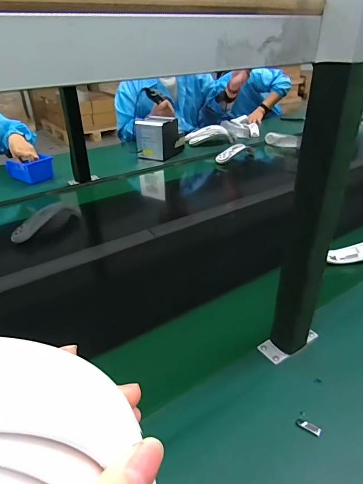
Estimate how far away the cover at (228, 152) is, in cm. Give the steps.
Edge pixels: (216, 163), (244, 144)
Real span ≈ 13.6 cm
Apparent span = √((244 - 216)² + (163 - 144)²) = 34 px
Focal length ≈ 340 px
Depth = focal length × real span / apparent span = 340 × 13.6 / 34 = 136.0 cm
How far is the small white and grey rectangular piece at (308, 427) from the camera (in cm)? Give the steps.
Edge pixels: (296, 420), (321, 434)
Real span ≈ 3.6 cm
Apparent span = √((321 - 296)² + (434 - 420)²) = 29 px
Depth = focal length × real span / apparent span = 340 × 3.6 / 29 = 42.2 cm
